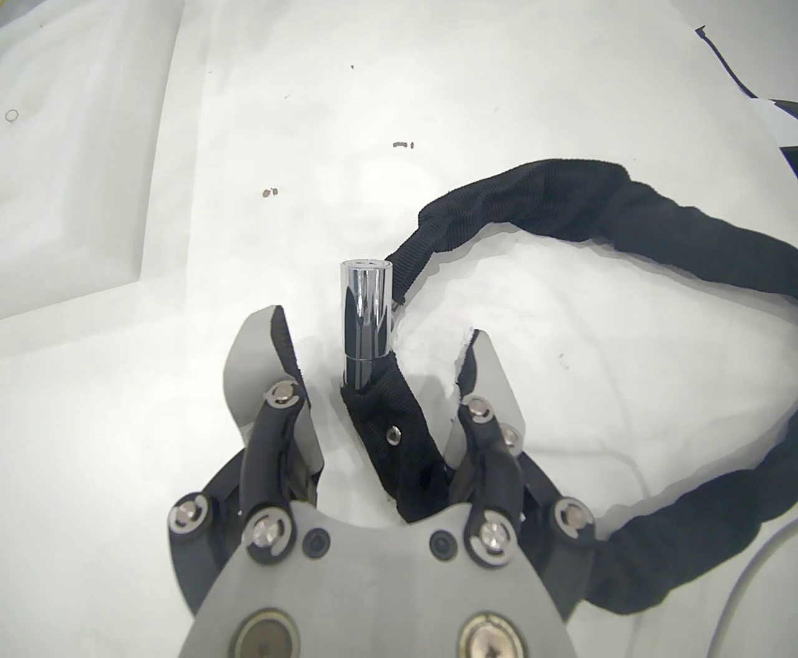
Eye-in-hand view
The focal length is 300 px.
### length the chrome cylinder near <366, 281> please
Around 4.6 cm

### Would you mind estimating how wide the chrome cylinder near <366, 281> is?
Around 1.7 cm

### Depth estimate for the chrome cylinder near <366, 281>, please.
Around 10.0 cm

